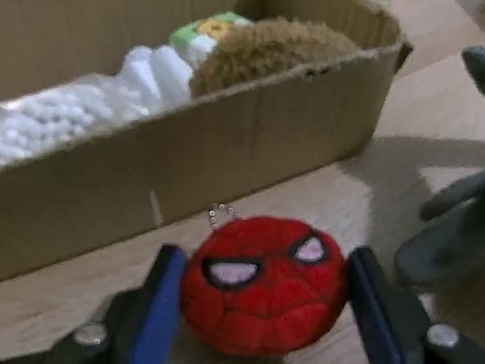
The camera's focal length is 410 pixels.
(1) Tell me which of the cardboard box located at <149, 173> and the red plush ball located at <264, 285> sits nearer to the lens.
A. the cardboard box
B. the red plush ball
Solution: B.
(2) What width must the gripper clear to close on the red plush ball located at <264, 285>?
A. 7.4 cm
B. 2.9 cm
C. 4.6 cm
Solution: C.
